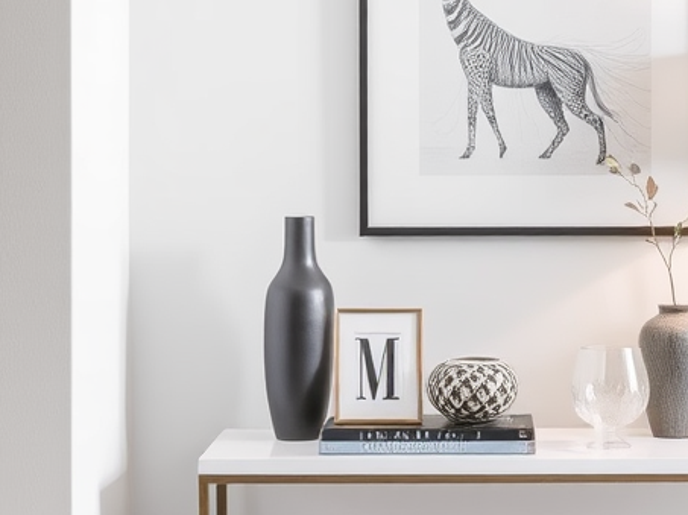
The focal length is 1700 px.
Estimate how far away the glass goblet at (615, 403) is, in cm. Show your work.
Endpoints: (609, 346), (609, 447)
Actual size ≈ 20.9 cm
Size in the image = 447 − 346 = 101 px
Distance = focal length × actual size ÷ size in the image = 1700 × 20.9 ÷ 101 = 351.8 cm
